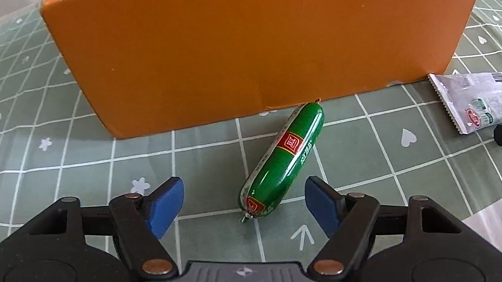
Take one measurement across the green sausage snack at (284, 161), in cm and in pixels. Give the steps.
True size ≈ 2.2 cm
Opposite edges: (267, 150), (299, 171)
Size in the image = sqrt((299 - 267)^2 + (171 - 150)^2) = 38 px
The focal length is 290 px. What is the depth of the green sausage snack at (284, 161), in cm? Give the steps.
Distance from the camera = focal length * true size / size in the image = 290 * 2.2 / 38 = 16.8 cm
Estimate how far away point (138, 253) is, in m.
0.065
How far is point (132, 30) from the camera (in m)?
0.138
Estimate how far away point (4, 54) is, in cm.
31.7
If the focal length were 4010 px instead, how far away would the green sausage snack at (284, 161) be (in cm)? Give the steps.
Distance from the camera = focal length * true size / size in the image = 4010 * 2.2 / 38 = 232.2 cm
